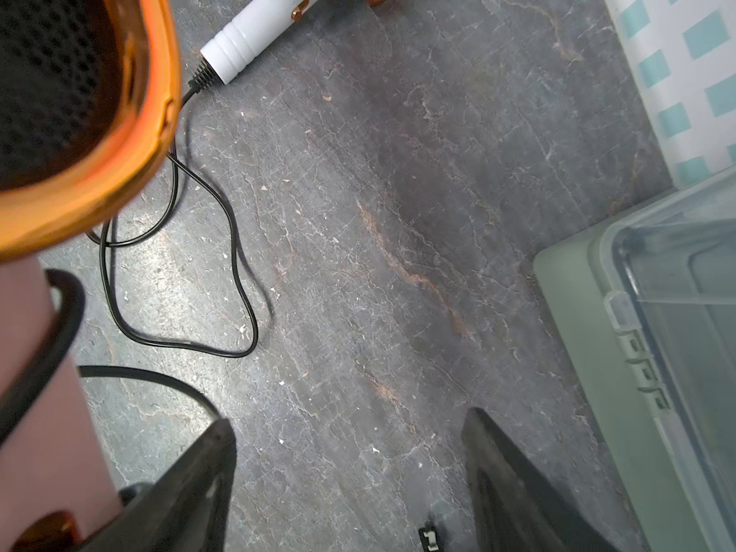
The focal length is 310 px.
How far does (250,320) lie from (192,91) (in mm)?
221

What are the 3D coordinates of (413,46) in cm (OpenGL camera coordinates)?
(4.8, 23.2, -33.4)

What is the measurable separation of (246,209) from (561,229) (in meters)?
0.336

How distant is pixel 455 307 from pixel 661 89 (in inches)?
13.56

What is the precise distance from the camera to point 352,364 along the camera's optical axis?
1.041 ft

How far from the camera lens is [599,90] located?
0.360 m

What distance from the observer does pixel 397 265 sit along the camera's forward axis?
326mm

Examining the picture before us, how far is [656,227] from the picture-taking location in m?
0.226

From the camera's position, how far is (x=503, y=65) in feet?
1.136

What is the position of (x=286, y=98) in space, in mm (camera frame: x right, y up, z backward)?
(-87, 174, -314)

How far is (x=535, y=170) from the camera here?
0.348 m

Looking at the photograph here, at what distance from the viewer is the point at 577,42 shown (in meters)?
0.358

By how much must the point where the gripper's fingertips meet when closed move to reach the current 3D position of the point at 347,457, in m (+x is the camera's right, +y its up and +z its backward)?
(-0.015, -0.122, -0.218)

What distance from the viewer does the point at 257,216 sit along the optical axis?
1.009 ft

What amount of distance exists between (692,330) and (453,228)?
185 millimetres

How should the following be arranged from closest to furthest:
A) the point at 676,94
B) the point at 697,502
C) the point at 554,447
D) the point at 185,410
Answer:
the point at 697,502, the point at 185,410, the point at 554,447, the point at 676,94

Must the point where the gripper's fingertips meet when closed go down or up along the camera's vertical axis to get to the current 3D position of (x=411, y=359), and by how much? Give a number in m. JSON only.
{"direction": "down", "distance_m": 0.032}

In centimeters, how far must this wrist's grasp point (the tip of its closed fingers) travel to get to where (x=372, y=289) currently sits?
22.9

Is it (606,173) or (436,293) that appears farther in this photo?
(606,173)

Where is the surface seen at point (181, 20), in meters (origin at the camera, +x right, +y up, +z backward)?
(-0.196, 0.250, -0.302)

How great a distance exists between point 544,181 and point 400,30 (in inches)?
8.61

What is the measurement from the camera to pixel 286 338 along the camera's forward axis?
309mm

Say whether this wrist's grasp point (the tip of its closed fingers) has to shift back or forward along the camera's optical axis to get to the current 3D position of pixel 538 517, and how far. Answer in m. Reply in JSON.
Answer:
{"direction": "back", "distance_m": 0.033}

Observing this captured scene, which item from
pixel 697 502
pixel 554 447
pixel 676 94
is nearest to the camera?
pixel 697 502

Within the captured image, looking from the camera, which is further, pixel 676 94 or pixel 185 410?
pixel 676 94

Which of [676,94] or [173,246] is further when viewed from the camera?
[676,94]

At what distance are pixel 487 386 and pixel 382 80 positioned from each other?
1.052 feet
